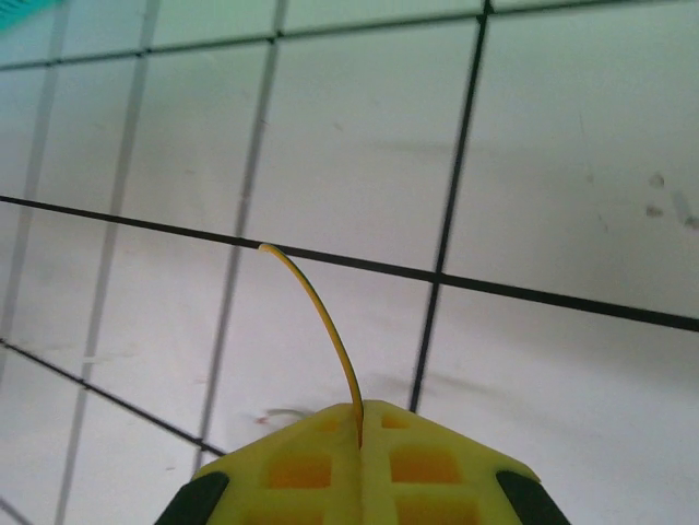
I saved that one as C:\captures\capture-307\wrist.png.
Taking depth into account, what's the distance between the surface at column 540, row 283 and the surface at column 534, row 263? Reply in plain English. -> I'd say 0.007 m.
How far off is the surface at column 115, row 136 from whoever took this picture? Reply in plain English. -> 0.260 m or so.
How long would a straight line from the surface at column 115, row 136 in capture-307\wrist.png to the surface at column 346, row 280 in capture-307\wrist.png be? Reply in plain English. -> Roughly 0.184 m in a straight line.
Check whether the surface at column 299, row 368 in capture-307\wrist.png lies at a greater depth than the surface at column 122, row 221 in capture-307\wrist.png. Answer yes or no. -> No.
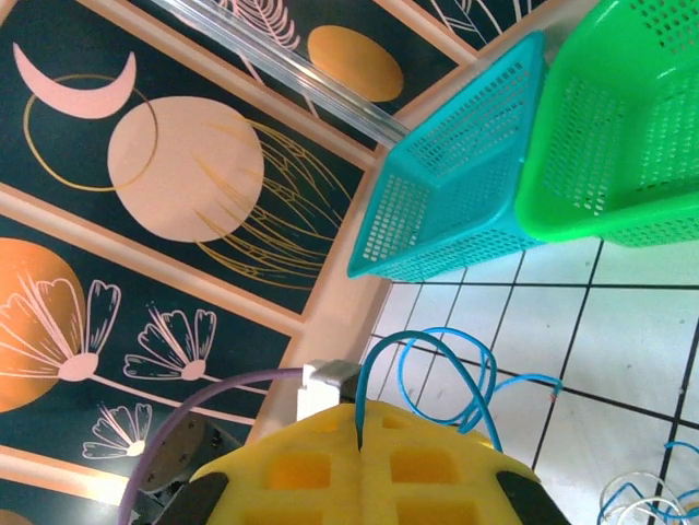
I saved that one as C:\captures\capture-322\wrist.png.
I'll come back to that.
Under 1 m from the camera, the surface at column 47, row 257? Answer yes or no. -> Yes.
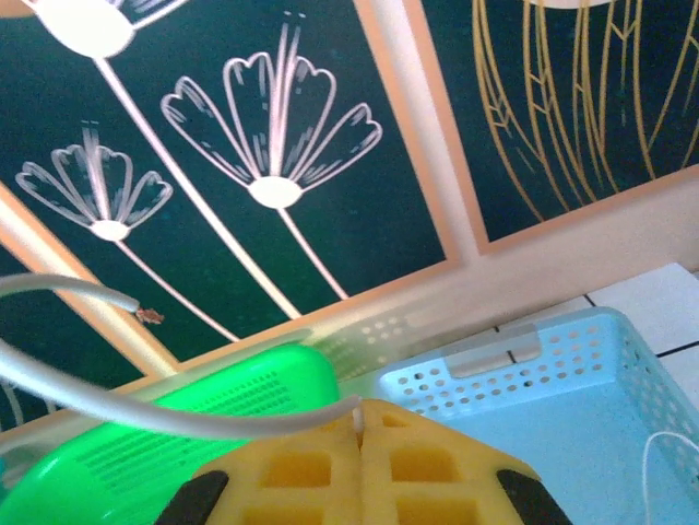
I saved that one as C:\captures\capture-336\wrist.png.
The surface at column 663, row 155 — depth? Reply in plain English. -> The camera is 0.378 m from the surface at column 663, row 155.
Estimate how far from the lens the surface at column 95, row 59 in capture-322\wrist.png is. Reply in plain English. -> The surface at column 95, row 59 in capture-322\wrist.png sits about 0.686 m away.
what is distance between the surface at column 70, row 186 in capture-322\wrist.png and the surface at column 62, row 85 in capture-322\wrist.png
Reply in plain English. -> They're about 0.158 m apart.
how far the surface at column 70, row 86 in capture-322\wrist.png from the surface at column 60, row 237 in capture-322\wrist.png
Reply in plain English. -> They're about 0.238 m apart.
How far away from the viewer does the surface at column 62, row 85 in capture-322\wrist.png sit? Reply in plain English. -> It's about 0.669 m away.
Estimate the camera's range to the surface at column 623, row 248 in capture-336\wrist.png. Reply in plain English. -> It's 0.432 m away.
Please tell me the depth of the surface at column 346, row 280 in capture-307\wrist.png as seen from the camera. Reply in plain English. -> 0.178 m or so.
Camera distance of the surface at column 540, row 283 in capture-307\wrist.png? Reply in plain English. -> Roughly 0.144 m from the viewpoint.
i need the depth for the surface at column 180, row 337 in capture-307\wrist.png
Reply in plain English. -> Roughly 0.221 m from the viewpoint.
